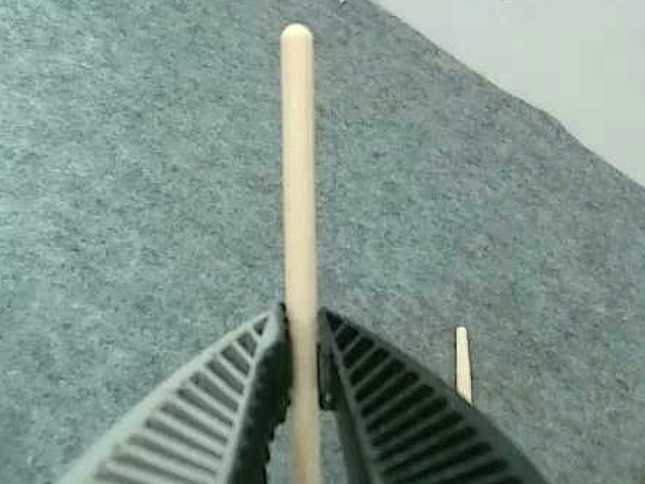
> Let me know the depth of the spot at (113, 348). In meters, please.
That's 0.222 meters.
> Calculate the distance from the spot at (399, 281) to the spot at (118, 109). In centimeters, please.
Straight line: 14.4 centimeters.
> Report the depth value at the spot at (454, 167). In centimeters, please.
Somewhere near 34.2 centimeters.
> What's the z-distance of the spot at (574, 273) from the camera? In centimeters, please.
31.9 centimeters or so.
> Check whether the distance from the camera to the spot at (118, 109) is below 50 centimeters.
yes
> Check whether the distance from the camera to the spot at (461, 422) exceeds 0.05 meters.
yes
